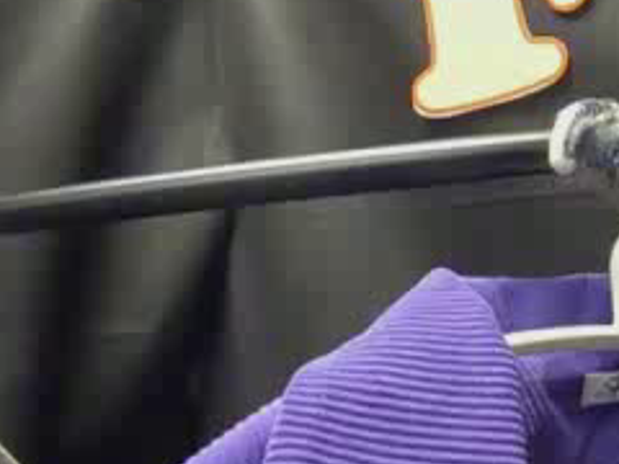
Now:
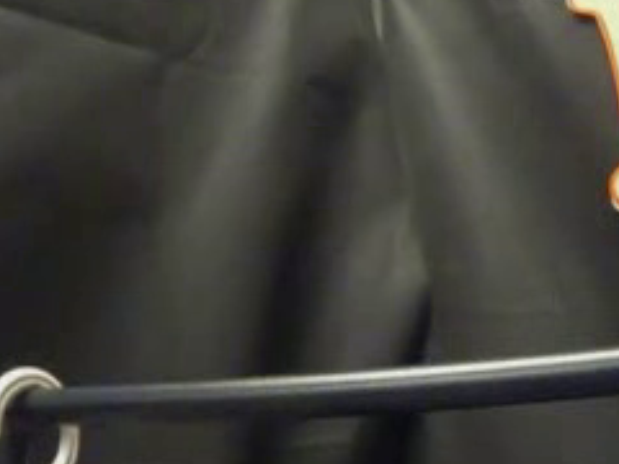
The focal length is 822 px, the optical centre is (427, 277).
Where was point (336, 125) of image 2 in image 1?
[156, 35]
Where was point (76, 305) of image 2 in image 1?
out of view
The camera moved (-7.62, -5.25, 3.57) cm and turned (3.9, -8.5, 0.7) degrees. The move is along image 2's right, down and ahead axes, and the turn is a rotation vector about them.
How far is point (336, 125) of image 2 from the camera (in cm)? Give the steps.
In image 1: (156, 35)
Lens distortion: too large to triangulate
Depth ≈ 81.6 cm
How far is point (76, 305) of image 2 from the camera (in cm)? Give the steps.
In image 1: out of view, so can't triangulate
Depth ≈ 53.3 cm
